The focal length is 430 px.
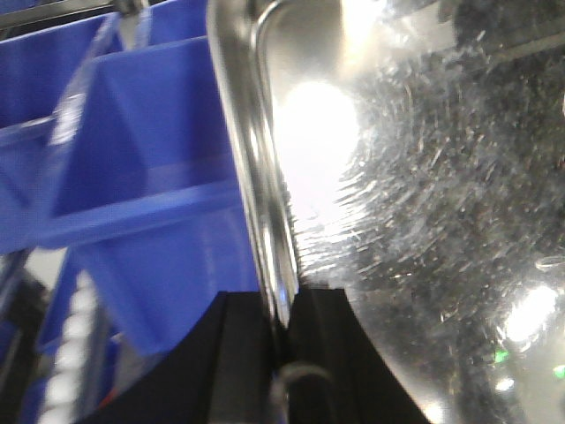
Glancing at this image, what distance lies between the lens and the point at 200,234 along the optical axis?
13.27 inches

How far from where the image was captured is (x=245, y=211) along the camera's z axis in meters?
0.153

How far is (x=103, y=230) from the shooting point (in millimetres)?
302

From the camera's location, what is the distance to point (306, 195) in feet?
0.570

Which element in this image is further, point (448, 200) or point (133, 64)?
point (133, 64)

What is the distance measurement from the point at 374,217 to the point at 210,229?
0.590 ft

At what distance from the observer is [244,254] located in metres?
0.357

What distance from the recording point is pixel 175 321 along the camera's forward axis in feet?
1.329

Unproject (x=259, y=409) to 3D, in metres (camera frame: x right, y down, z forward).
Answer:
(-0.002, 0.040, 0.081)

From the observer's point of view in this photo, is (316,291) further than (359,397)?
Yes

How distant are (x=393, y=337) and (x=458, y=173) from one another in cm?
7.5

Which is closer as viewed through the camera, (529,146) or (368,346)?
(368,346)

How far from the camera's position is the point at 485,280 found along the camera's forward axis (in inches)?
7.40

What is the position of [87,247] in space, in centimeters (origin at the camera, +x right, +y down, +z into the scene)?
(-13.3, 4.0, 31.7)

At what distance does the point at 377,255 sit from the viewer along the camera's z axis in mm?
180

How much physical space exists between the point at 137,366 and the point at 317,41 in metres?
0.359

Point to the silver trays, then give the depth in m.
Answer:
(415, 177), 0.181 m

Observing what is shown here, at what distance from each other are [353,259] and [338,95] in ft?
0.218
